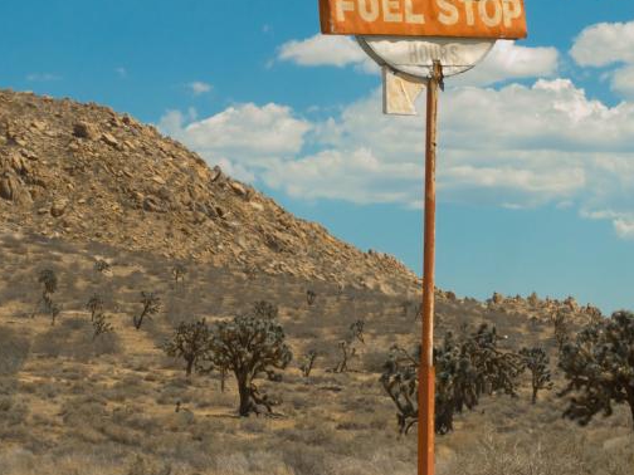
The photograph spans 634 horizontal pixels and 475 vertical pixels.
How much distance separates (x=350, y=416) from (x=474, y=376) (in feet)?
19.9

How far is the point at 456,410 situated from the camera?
40.8 m

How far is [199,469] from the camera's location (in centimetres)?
1814

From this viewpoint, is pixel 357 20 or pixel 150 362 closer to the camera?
pixel 357 20

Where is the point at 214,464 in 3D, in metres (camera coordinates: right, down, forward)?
(-1.81, 4.04, 19.52)

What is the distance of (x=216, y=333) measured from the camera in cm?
4679

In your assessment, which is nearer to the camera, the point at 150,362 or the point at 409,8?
the point at 409,8

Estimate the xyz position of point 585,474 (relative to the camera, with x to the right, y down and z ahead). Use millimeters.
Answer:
(3477, 3072, 13860)

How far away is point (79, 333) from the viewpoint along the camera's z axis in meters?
57.3

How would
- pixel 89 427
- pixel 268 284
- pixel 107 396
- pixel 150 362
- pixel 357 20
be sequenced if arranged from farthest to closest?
pixel 268 284, pixel 150 362, pixel 107 396, pixel 89 427, pixel 357 20

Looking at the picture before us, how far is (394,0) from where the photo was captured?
831 centimetres

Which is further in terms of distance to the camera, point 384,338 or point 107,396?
point 384,338

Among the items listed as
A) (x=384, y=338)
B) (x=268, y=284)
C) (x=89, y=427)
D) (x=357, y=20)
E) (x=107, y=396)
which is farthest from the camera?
(x=268, y=284)

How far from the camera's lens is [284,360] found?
151ft

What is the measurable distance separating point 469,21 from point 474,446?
818 centimetres

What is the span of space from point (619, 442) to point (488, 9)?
11.0m

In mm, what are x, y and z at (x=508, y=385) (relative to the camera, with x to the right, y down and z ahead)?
(7970, 6141, 44602)

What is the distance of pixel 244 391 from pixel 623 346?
1765cm

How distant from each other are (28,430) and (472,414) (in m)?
18.3

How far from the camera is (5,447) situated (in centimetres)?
2800

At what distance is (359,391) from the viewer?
5014 centimetres

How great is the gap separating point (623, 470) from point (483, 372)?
27823 millimetres

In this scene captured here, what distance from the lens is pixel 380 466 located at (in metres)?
16.8
